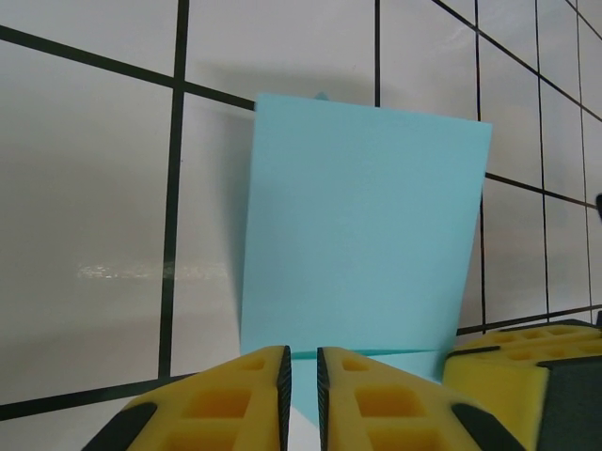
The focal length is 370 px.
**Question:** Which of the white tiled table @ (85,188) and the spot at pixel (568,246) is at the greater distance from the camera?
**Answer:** The spot at pixel (568,246).

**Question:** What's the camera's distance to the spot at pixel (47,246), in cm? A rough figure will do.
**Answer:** 10 centimetres.

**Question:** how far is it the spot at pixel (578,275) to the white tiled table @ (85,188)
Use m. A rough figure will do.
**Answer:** 0.40 metres.

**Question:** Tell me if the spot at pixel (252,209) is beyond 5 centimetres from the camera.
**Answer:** Yes.

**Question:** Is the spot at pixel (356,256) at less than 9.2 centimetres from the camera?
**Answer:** No.

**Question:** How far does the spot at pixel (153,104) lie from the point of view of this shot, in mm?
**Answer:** 122 millimetres.

